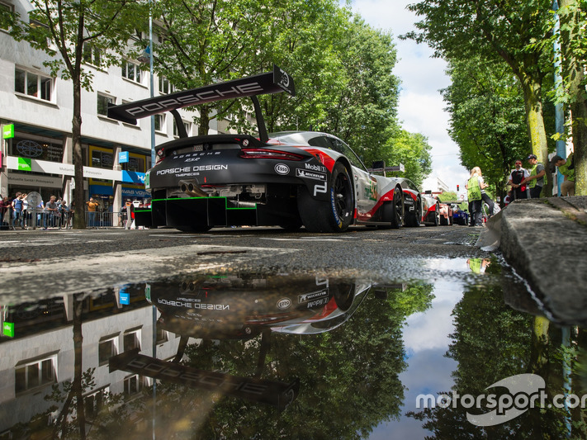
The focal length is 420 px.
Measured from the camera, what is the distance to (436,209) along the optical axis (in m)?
15.0

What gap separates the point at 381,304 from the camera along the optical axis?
135 centimetres

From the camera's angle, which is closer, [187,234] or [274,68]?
[274,68]

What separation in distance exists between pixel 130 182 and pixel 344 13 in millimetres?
16727

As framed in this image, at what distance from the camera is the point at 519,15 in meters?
11.4

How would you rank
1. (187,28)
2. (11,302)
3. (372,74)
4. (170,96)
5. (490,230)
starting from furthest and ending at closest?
(372,74) → (187,28) → (170,96) → (490,230) → (11,302)

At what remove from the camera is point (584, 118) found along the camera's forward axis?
9.03 m

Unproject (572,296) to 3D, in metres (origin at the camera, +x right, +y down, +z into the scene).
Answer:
(0.62, 0.17, 0.94)

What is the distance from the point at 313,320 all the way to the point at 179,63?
1764cm

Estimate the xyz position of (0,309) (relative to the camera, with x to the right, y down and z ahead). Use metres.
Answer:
(-0.86, 0.26, 1.20)

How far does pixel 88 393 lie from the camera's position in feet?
2.25

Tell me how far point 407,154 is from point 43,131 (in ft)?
108

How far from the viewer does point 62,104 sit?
67.6 ft

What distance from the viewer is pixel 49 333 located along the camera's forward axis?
0.99 metres

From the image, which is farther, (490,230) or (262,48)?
(262,48)

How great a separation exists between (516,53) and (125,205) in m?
19.5

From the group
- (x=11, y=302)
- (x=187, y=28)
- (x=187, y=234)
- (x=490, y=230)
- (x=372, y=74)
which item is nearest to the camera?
(x=11, y=302)

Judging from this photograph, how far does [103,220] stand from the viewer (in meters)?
21.8

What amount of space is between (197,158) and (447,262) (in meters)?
3.52

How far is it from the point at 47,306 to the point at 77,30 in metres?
16.0

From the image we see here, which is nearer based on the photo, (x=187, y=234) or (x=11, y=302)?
(x=11, y=302)

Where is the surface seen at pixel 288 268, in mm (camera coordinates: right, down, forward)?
(-25, 240, 2047)

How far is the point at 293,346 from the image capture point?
93cm
